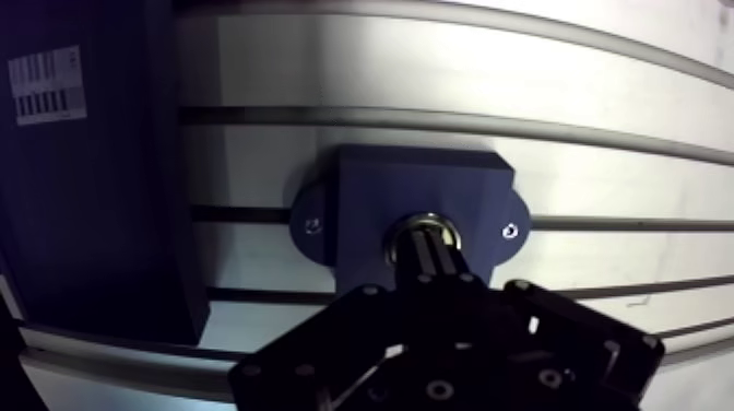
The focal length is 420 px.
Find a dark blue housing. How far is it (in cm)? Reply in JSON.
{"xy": [360, 197], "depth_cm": 17.2}
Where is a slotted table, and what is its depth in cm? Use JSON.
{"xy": [612, 119], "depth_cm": 18.1}
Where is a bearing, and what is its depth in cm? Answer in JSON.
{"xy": [418, 222], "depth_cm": 17.3}
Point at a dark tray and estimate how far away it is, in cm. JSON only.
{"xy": [86, 197], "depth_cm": 18.7}
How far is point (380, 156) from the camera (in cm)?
17.3
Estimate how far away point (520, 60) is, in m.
0.17
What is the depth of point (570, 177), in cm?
19.6
